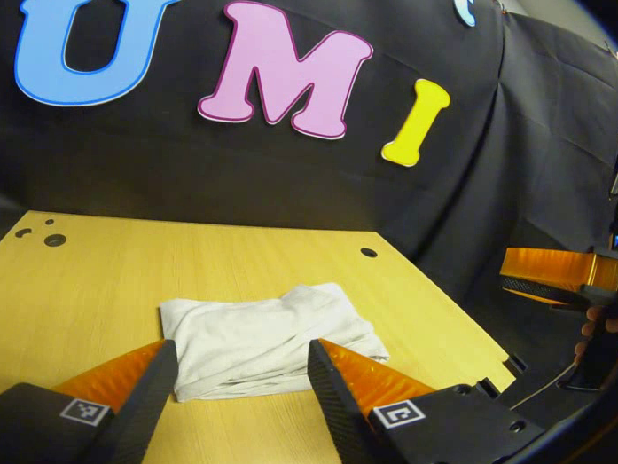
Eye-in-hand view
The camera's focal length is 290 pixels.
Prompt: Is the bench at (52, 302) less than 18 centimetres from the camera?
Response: nope

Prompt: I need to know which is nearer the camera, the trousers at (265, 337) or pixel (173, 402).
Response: pixel (173, 402)

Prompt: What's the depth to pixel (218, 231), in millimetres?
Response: 698 millimetres

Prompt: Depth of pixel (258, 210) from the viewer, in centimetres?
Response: 69.6 centimetres

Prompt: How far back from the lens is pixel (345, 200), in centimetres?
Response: 78.4 centimetres

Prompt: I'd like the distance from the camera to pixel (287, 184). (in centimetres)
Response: 66.5 centimetres

